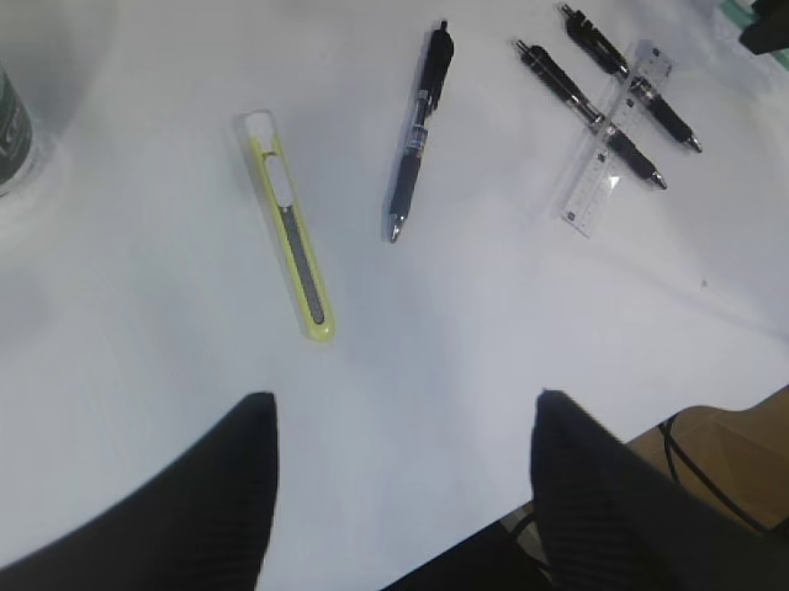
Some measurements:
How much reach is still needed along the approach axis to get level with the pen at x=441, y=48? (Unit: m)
~0.302 metres
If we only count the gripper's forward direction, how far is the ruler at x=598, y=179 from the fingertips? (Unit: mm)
~313 millimetres
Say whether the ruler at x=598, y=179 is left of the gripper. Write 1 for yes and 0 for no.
0
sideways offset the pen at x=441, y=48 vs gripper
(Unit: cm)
right 2.4 centimetres
